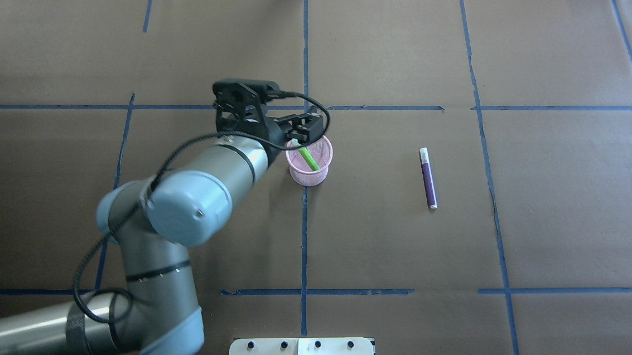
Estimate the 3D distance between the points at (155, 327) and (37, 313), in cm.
15.1
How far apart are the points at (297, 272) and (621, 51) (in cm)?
95.1
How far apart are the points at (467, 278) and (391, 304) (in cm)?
16.0
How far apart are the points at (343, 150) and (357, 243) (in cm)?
20.2
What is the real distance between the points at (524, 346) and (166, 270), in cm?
66.6
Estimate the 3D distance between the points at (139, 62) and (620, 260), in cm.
113.5
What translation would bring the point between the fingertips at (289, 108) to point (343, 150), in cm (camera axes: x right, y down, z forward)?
10.7, 6.9, 18.5
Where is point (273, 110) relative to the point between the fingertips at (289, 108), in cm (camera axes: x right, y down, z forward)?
-5.2, -2.3, 22.2
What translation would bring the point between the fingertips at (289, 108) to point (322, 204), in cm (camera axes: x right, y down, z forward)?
6.0, 18.5, 14.8
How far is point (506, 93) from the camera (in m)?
0.916
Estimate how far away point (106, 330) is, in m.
0.440
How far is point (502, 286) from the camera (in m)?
0.763
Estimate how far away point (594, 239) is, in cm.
79.6
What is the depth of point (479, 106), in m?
0.901
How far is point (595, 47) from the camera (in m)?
0.968
